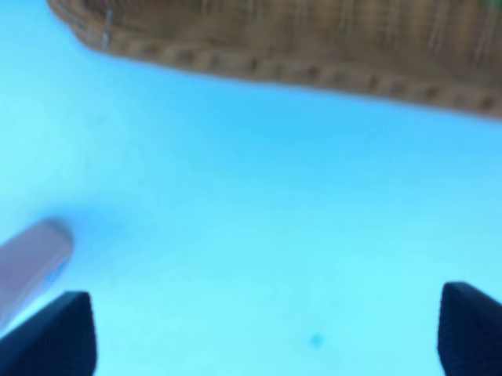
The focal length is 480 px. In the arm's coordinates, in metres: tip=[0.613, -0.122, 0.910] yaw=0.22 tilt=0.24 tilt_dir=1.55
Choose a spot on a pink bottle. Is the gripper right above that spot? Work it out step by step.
Pink bottle: at (35, 258)
Where the gripper would land: (231, 190)
Offset right in the image ≈ -0.105 m
Offset up in the image ≈ -0.030 m
Image right, in the arm's axes = (cos(yaw), sin(yaw)) = (cos(0.22), sin(0.22)) = (0.976, 0.218)
Image up, in the arm's axes = (-sin(yaw), cos(yaw)) = (-0.218, 0.976)
Move = offset right × image right + offset up × image up = -0.105 × (0.976, 0.218) + (-0.030) × (-0.218, 0.976) = (-0.096, -0.052) m
Target = tip + move = (0.613, -0.122) + (-0.096, -0.052) = (0.517, -0.174) m
Length of the move = √((-0.096)² + (-0.052)²) = 0.109 m
Lined up (within 0.02 m)? 0.109 ≥ 0.02, so no
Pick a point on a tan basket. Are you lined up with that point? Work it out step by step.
Tan basket: at (431, 52)
Where the gripper would land: (231, 190)
Offset right in the image ≈ 0.101 m
Offset up in the image ≈ 0.078 m
Image right, in the arm's axes = (cos(yaw), sin(yaw)) = (cos(0.22), sin(0.22)) = (0.976, 0.218)
Image up, in the arm's axes = (-sin(yaw), cos(yaw)) = (-0.218, 0.976)
Move = offset right × image right + offset up × image up = 0.101 × (0.976, 0.218) + 0.078 × (-0.218, 0.976) = (0.082, 0.098) m
Target = tip + move = (0.613, -0.122) + (0.082, 0.098) = (0.695, -0.024) m
Length of the move = √(0.082² + 0.098²) = 0.128 m
Lined up (within 0.02 m)? 0.128 ≥ 0.02, so no
